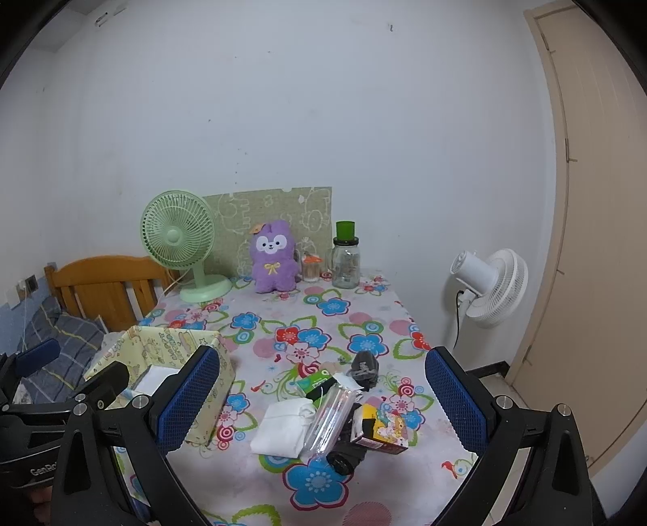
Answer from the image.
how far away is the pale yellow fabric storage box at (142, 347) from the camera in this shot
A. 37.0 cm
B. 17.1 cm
A
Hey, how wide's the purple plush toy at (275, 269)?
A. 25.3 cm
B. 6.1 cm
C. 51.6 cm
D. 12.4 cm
D
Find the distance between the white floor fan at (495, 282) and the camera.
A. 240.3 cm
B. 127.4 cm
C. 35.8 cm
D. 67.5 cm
D
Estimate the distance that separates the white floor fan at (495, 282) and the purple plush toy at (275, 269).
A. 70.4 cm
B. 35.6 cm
A
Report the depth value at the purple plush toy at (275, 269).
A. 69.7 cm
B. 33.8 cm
A
